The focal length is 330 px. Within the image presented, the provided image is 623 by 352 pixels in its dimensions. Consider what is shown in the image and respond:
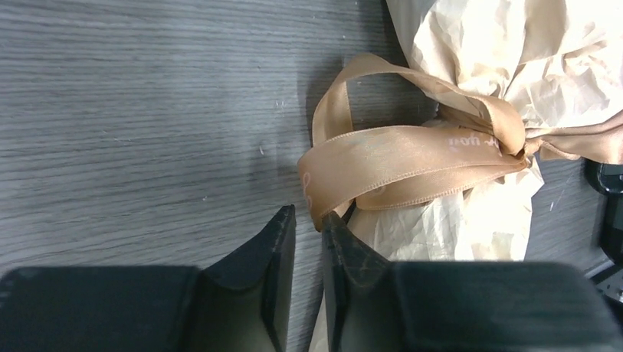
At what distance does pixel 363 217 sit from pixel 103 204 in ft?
0.36

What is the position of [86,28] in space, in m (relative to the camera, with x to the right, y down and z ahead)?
(-0.076, -0.050, 0.111)

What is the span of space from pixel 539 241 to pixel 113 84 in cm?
35.2

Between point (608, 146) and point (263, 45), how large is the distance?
0.520 feet

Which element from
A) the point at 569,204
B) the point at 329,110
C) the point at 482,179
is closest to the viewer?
the point at 482,179

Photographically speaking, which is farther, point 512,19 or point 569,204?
point 569,204

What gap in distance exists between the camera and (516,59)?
0.14 m

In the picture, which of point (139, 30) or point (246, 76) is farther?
point (246, 76)

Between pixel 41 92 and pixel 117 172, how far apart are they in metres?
0.04

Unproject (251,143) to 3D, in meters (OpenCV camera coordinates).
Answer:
(-0.027, -0.015, 0.148)

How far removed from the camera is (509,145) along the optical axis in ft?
0.47

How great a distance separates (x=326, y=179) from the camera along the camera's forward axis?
0.424 ft

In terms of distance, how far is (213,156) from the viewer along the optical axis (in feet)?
0.46

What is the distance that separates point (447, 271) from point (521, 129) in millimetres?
133

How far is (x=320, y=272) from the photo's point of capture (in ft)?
0.60

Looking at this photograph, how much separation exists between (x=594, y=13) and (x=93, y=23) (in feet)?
0.57

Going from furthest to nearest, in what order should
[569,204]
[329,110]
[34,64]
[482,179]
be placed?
[569,204], [329,110], [482,179], [34,64]

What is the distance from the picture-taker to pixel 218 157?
5.60 inches

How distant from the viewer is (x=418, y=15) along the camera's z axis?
129 millimetres

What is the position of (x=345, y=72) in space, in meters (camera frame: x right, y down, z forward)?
(0.016, -0.048, 0.153)

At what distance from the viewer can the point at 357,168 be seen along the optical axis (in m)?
0.12

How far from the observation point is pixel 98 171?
0.12 metres

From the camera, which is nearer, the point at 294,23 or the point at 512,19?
the point at 512,19
